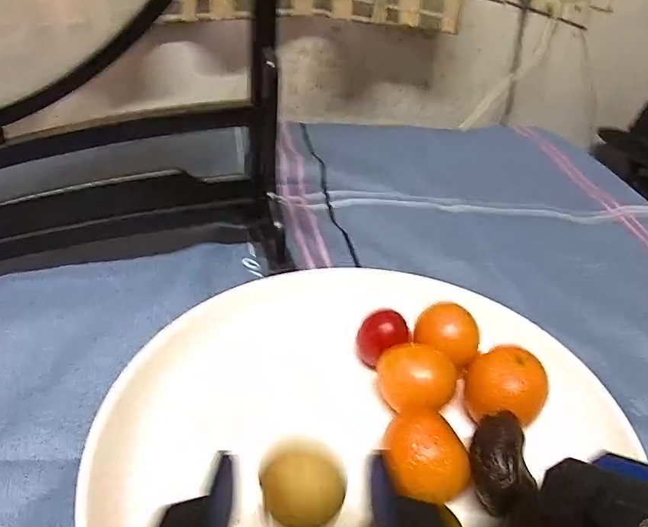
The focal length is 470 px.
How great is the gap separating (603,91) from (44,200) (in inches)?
51.25

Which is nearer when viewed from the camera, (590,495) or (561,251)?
(590,495)

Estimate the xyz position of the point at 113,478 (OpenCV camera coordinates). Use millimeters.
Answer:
(-82, 81, 156)

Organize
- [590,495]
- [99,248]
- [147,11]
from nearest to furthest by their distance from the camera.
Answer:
[590,495] → [147,11] → [99,248]

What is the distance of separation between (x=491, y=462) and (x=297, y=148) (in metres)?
0.370

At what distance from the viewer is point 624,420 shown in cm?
19.6

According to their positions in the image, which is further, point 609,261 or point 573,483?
point 609,261

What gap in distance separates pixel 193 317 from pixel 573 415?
0.674ft

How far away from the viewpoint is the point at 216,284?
304mm

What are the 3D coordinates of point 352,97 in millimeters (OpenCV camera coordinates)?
(64, -370, 997)

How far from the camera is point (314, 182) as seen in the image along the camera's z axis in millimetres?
419

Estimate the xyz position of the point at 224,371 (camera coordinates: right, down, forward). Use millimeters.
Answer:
(-49, 52, 222)

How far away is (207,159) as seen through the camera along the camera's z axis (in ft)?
1.411

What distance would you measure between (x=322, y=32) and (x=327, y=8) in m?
0.128

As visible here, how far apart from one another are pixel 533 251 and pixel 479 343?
0.171 m

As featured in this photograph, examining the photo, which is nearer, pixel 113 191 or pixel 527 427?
pixel 527 427

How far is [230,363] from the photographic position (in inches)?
8.87

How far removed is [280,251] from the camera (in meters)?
0.287

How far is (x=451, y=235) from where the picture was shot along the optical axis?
375mm

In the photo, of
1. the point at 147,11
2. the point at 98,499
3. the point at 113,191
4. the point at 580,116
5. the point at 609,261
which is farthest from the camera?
the point at 580,116

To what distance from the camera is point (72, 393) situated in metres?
0.223

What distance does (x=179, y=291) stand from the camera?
0.296 metres

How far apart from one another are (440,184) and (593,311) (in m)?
0.193
